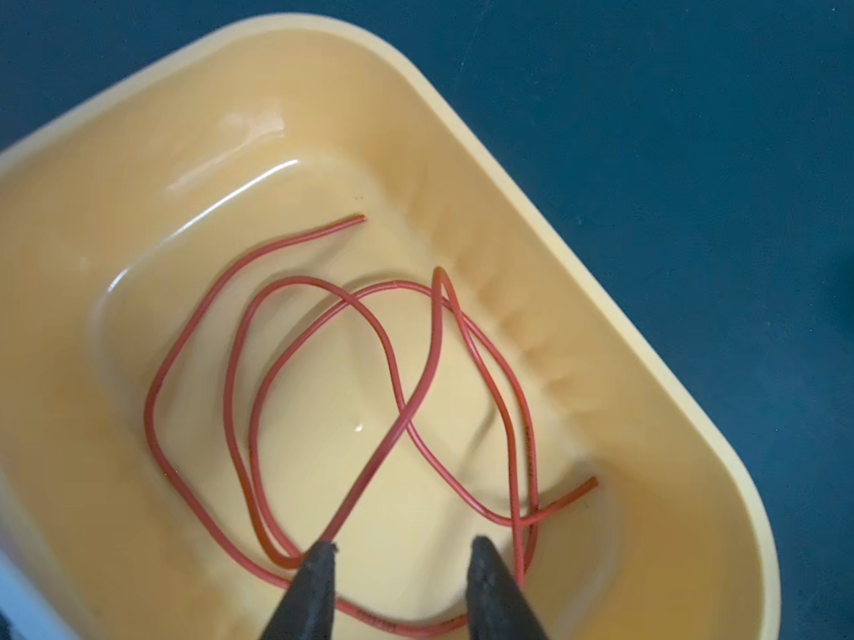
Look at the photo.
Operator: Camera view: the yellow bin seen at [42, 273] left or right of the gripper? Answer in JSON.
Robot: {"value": "left"}
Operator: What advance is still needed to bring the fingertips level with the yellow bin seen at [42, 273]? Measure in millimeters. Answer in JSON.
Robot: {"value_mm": 82}
